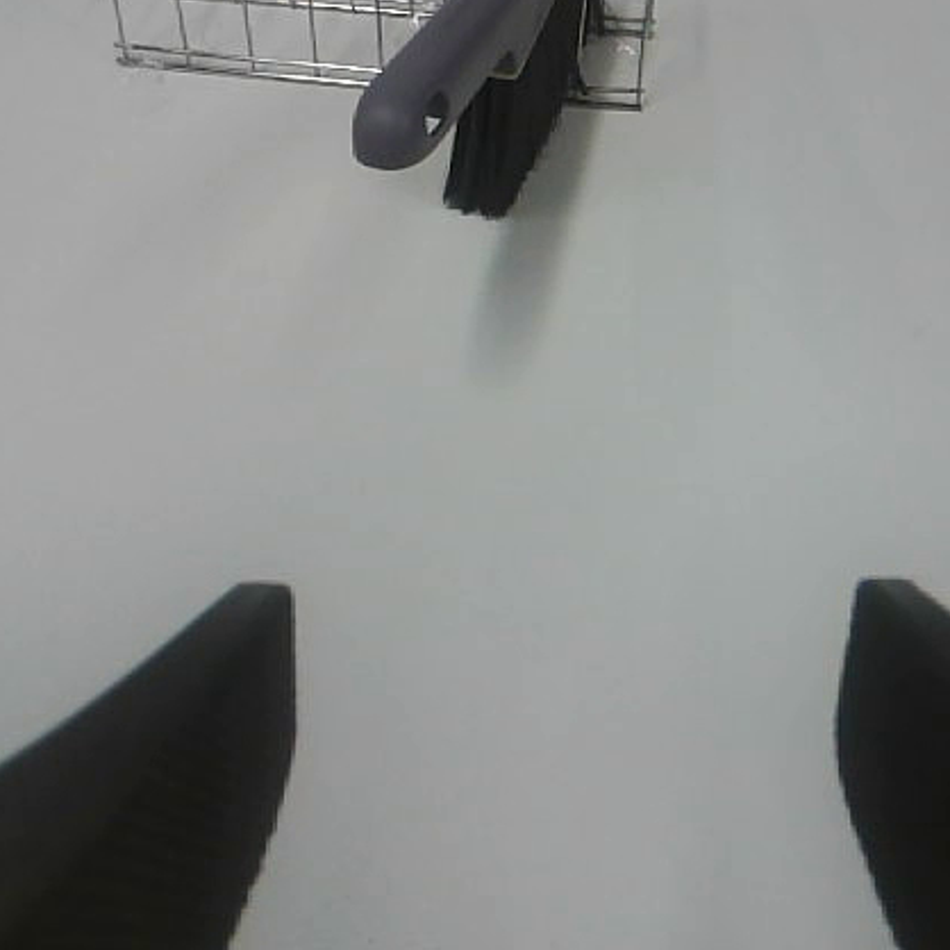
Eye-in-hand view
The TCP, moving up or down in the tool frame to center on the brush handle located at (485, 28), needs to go 4 centimetres up.
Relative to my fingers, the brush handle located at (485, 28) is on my left.
